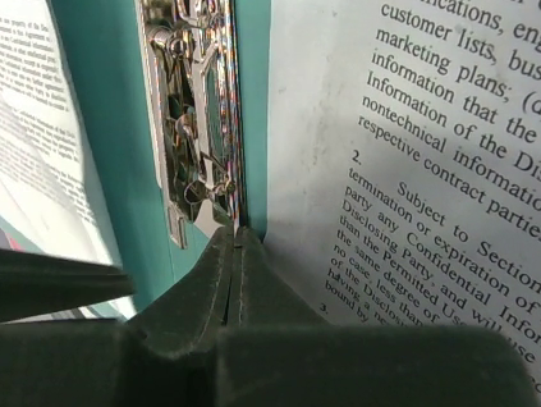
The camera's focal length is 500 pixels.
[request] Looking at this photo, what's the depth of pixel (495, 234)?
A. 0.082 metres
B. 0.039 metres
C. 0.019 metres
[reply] A.
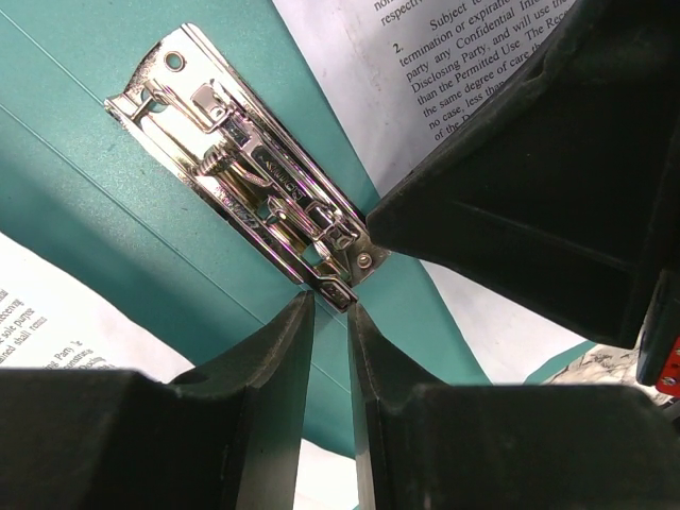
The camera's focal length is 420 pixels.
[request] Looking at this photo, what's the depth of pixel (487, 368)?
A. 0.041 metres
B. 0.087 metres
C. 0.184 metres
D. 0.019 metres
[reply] C.
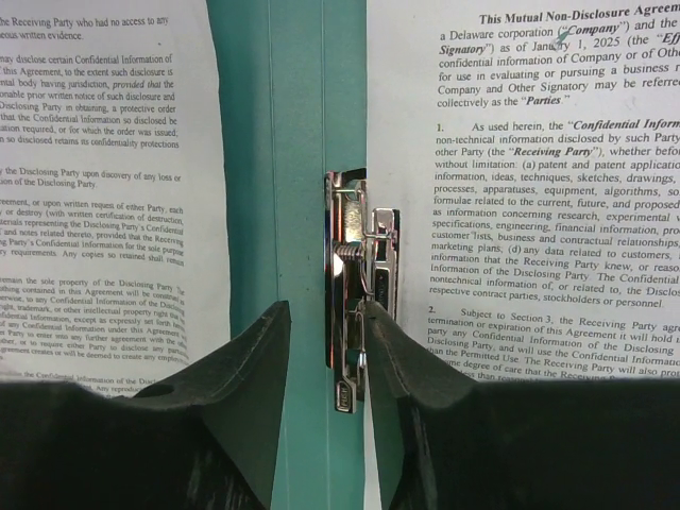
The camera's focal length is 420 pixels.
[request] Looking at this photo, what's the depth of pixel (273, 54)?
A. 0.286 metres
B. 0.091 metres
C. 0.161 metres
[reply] C.
